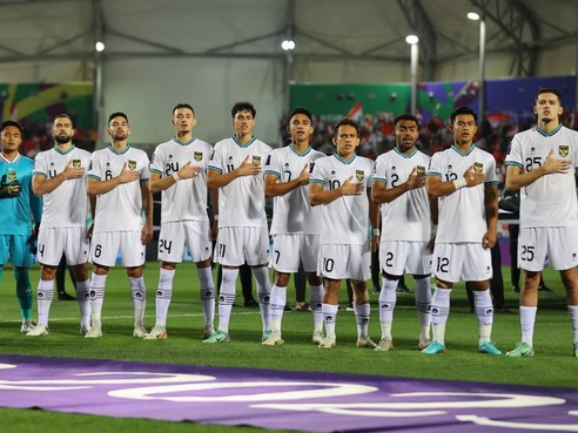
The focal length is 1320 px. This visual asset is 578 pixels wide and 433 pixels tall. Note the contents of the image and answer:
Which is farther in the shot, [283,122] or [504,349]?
[283,122]

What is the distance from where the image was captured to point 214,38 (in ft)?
164

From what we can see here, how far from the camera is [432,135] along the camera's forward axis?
151 feet

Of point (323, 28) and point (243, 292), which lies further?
point (323, 28)

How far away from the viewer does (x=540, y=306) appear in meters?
19.5

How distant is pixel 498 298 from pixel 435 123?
28823mm

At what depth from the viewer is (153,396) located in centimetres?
901

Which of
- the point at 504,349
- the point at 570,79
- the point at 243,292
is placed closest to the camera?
the point at 504,349

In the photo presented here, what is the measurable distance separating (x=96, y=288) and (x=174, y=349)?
1846 millimetres

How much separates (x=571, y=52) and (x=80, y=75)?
1882 centimetres

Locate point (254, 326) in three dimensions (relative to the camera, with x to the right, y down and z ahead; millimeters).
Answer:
(-409, 1302, 15576)

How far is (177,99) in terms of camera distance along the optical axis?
5024cm

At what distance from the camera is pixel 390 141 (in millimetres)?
47286

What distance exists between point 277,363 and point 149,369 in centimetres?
120

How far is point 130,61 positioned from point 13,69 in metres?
4.65

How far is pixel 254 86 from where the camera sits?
50532 millimetres

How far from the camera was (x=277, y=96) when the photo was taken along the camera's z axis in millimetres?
50462

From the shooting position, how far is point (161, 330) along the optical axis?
13.7 metres

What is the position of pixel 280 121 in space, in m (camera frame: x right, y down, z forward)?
(-0.33, -3.56, 49.37)

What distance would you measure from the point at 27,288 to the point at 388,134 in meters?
34.1

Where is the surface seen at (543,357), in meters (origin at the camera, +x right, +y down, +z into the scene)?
(2.27, 1.26, 11.86)

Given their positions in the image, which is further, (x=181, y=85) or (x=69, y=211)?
(x=181, y=85)

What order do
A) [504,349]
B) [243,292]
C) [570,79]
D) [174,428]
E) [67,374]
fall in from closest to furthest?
[174,428], [67,374], [504,349], [243,292], [570,79]
